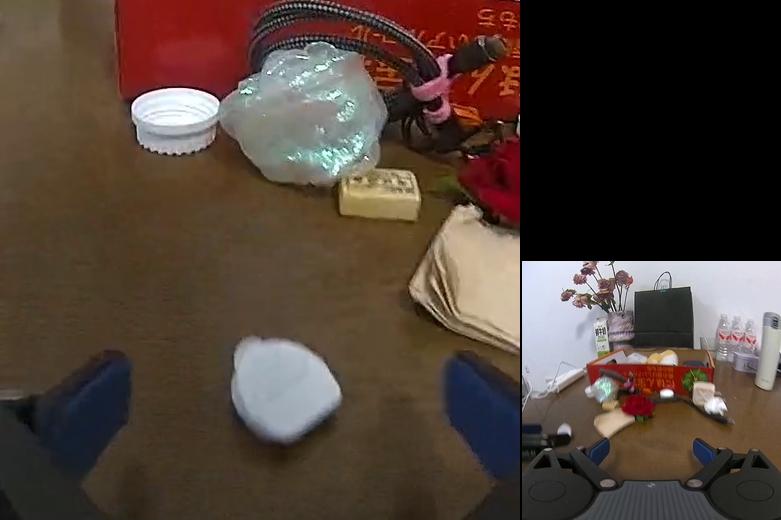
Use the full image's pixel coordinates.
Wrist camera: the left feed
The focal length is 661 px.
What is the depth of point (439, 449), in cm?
17.3
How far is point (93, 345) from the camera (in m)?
0.198
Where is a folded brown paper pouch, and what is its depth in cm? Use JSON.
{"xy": [483, 285], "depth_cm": 21.9}
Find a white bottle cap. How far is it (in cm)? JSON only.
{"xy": [174, 119], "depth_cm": 29.2}
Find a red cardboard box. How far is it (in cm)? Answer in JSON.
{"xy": [459, 14], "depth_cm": 31.1}
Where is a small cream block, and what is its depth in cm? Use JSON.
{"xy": [379, 195], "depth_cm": 25.8}
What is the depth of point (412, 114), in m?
0.300
